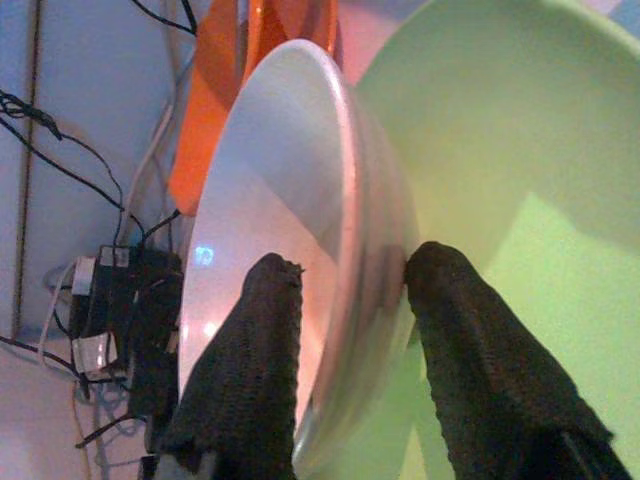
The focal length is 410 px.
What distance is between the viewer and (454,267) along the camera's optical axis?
84mm

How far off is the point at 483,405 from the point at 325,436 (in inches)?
1.58

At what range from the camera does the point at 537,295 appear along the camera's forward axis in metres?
0.110

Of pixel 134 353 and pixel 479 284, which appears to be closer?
pixel 479 284

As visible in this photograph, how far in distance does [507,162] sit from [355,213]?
68 millimetres

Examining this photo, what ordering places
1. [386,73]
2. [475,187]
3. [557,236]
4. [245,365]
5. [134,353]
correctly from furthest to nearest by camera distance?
[134,353], [386,73], [475,187], [557,236], [245,365]

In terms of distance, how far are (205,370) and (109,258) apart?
0.508m

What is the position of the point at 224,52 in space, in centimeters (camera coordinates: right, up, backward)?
(-8.2, 16.2, -33.5)

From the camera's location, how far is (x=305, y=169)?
0.178 m

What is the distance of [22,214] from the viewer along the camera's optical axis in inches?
19.43

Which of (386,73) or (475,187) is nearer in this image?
(475,187)

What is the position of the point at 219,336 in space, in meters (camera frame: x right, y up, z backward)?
(-0.018, -0.016, -0.072)

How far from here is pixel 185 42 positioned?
16.63 inches

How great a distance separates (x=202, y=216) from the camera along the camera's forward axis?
0.202 meters

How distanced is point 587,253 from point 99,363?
0.513 metres

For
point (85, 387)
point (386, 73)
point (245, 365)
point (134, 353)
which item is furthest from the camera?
point (85, 387)

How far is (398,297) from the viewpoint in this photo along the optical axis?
98mm

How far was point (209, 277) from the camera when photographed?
20.1cm

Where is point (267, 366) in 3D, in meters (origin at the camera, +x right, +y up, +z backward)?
(-0.009, -0.020, -0.066)

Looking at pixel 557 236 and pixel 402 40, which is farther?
pixel 402 40

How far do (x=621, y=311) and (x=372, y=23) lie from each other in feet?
0.627

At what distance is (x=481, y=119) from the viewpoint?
5.17 inches

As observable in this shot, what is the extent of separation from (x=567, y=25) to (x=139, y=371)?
0.365 m
